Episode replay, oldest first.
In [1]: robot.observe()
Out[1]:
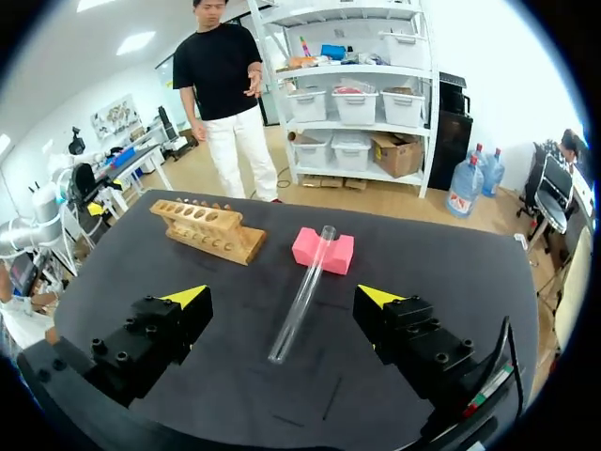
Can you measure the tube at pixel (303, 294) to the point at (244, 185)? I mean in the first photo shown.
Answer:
approximately 190.5 centimeters
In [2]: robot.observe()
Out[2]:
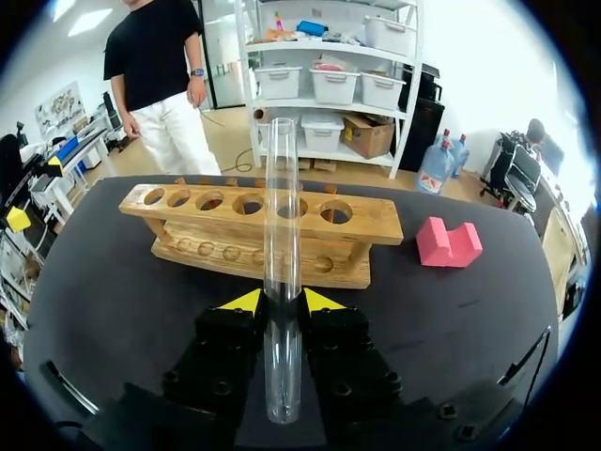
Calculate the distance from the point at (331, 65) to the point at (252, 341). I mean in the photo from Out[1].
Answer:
approximately 145.4 centimeters
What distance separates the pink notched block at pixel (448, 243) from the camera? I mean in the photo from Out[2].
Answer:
approximately 15.9 centimeters
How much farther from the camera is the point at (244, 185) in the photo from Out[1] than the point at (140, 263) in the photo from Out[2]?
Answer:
184.8 centimeters
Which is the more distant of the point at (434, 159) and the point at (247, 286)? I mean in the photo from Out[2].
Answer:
the point at (434, 159)
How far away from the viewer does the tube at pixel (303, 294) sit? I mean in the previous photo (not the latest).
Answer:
approximately 25.1 centimeters
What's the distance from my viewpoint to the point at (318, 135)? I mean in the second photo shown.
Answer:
approximately 133.9 centimeters
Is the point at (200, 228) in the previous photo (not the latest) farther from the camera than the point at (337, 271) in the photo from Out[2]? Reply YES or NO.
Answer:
YES
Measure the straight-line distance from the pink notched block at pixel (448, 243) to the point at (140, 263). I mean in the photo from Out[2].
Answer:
approximately 35.7 centimeters
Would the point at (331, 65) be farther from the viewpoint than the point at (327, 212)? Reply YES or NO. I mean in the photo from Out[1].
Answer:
YES
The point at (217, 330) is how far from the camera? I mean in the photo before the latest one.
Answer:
approximately 23.3 centimeters
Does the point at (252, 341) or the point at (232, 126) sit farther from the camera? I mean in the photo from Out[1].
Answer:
the point at (232, 126)
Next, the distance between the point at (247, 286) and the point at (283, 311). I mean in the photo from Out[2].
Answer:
approximately 9.5 centimeters
